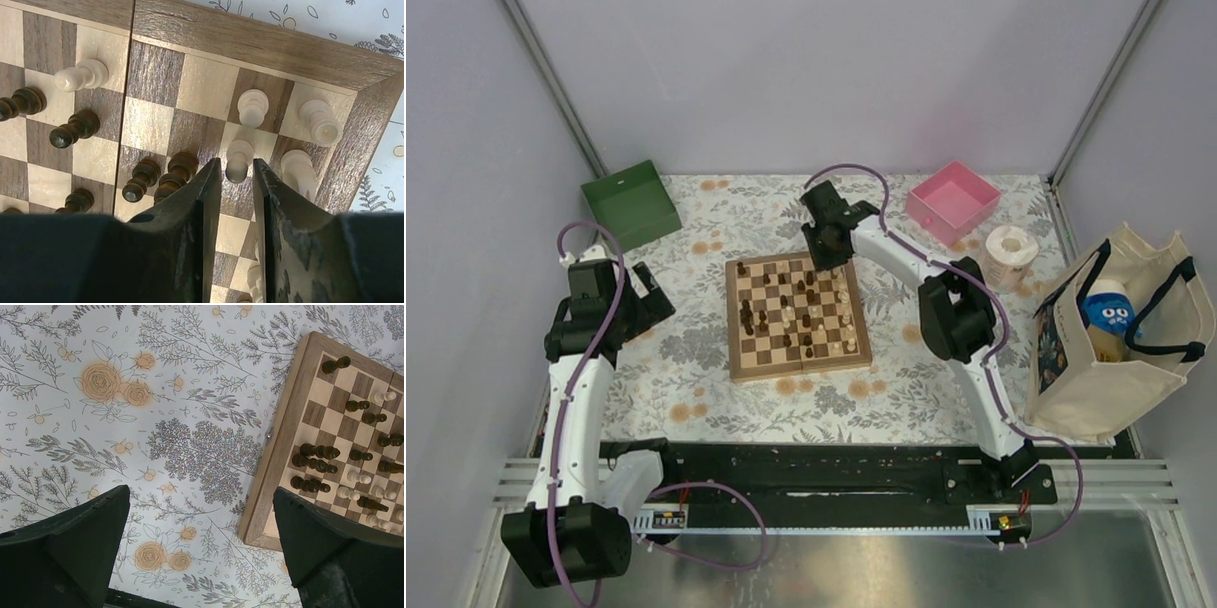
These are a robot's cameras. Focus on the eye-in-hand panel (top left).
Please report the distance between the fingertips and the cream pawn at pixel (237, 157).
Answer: 0.3 inches.
